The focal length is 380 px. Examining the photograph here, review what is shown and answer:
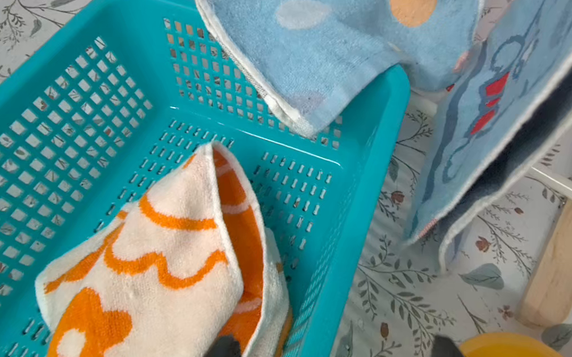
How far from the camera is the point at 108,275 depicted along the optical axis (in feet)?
0.780

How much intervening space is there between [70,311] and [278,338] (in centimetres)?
12.6

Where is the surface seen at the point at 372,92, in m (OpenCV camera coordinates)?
(0.066, -0.061, 0.275)

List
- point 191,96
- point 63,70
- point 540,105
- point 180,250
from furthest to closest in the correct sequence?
point 191,96 → point 63,70 → point 180,250 → point 540,105

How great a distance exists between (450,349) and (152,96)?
1.146 feet

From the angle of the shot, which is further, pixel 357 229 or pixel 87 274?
pixel 87 274

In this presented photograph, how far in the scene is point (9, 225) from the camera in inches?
12.01

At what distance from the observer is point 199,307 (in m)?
0.233

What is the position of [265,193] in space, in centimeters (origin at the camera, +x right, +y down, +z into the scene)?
(-1.5, 1.1, 34.5)

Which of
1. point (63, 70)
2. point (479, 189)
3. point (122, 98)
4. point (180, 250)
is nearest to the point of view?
point (479, 189)

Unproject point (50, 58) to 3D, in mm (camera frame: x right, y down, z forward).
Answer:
(-167, -82, 294)

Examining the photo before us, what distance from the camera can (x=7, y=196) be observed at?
11.47 inches

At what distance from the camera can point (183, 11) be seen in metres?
0.312

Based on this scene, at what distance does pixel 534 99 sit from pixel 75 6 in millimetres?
522

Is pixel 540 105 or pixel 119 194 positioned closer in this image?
pixel 540 105

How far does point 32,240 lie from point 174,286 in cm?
14.0

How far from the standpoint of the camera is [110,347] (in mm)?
226

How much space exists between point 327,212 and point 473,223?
125 millimetres

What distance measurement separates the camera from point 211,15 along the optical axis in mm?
264

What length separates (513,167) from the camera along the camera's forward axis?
172 millimetres

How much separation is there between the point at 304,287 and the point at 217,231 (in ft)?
0.278

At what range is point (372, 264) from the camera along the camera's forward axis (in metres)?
0.307
